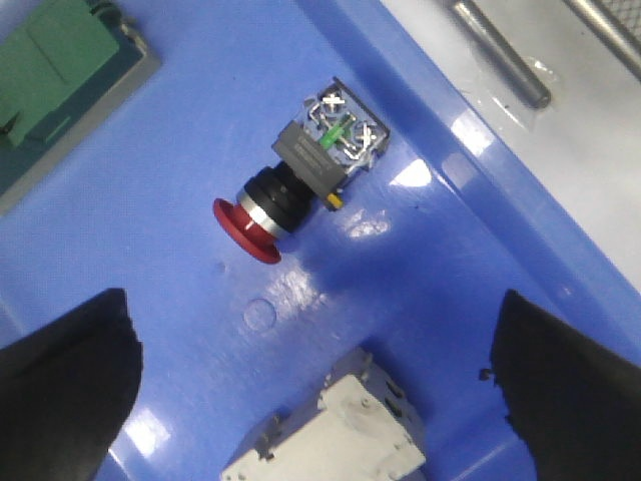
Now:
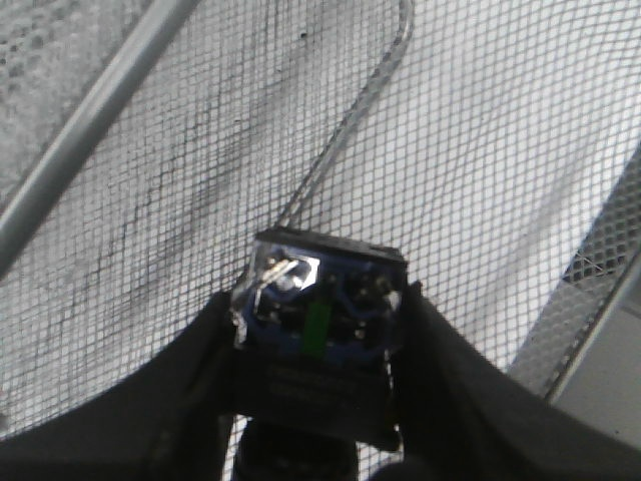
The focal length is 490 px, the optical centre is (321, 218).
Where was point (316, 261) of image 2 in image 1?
moved
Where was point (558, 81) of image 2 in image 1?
out of view
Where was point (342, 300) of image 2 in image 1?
moved
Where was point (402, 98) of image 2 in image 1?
out of view
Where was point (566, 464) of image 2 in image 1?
on the gripper
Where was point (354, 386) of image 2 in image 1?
moved
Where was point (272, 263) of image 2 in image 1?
moved
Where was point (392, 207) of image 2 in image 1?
out of view
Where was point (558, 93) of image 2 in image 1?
out of view
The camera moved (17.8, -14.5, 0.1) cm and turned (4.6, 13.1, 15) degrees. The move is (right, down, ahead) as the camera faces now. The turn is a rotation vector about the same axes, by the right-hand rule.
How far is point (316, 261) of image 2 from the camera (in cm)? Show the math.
Same point in image 1: it moved, so can't triangulate
Estimated depth ≈ 10.8 cm
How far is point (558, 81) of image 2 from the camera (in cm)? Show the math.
Same point in image 1: out of view, so can't triangulate
Estimated depth ≈ 24.9 cm
